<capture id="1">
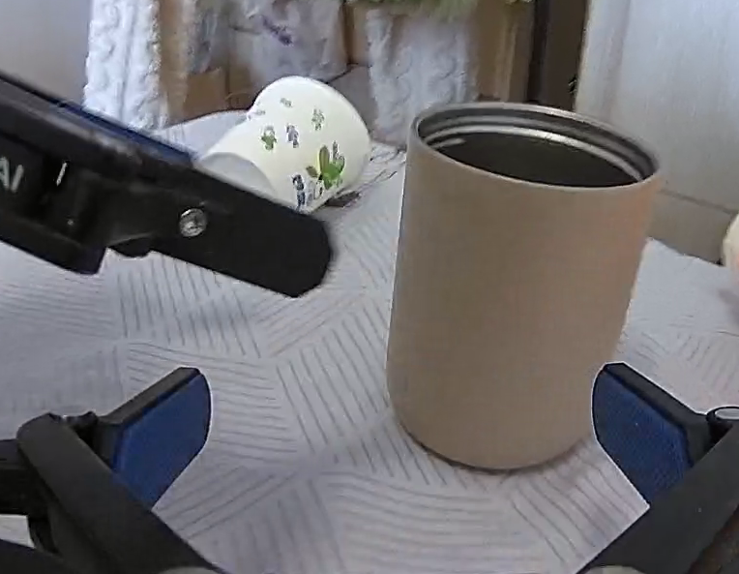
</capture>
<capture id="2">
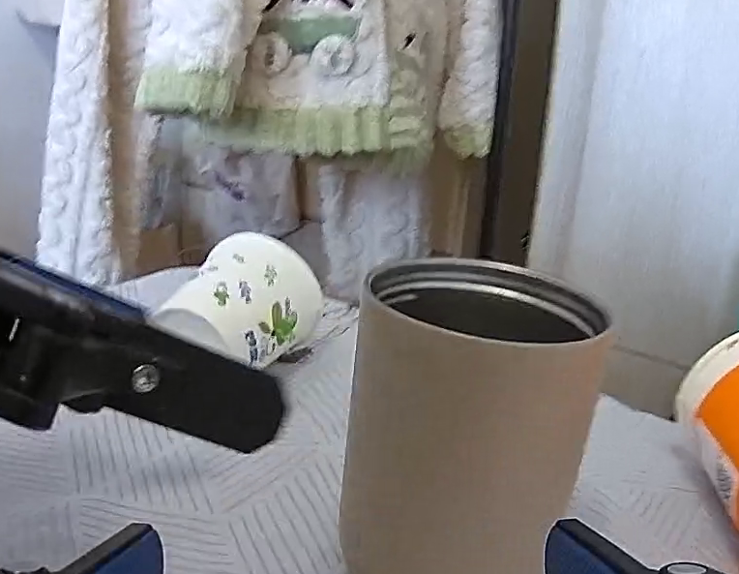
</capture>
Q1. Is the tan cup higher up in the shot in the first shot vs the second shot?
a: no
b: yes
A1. b: yes

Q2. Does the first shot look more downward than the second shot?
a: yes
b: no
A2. a: yes

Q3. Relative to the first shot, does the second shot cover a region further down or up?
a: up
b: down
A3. a: up

